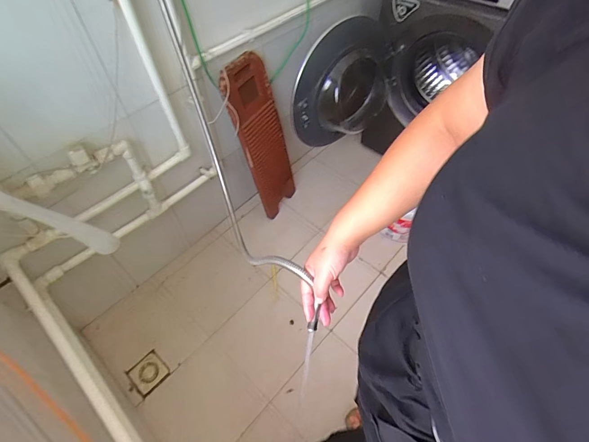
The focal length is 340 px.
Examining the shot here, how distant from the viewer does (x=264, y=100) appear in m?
1.174

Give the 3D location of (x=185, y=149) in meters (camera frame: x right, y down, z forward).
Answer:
(-0.352, -0.231, 1.087)

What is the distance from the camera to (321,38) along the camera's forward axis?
3.336ft

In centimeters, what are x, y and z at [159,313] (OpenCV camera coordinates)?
(-50.3, 34.4, 126.3)

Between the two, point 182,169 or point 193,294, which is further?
point 193,294

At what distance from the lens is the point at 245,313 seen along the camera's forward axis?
1244 mm

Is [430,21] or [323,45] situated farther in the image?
[430,21]

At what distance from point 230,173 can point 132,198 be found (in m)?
0.399

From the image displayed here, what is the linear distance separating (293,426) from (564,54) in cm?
112.6

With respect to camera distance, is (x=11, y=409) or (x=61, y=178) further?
(x=61, y=178)

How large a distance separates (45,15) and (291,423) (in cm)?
122.4

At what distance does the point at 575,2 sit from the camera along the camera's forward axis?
0.186 m

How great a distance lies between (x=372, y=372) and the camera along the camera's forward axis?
1.076 feet

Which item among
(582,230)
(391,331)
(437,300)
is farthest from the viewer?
(391,331)

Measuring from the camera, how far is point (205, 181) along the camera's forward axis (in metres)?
1.216

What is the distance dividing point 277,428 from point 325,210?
82.4cm

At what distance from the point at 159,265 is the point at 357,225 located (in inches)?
43.69

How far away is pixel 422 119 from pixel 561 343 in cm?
31.5

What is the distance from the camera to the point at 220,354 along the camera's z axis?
44.61 inches

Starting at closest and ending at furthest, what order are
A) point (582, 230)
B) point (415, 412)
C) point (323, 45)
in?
1. point (582, 230)
2. point (415, 412)
3. point (323, 45)

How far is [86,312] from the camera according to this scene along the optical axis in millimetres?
1223

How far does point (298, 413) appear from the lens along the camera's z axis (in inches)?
41.57

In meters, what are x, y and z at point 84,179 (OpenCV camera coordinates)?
(-0.539, -0.107, 0.868)
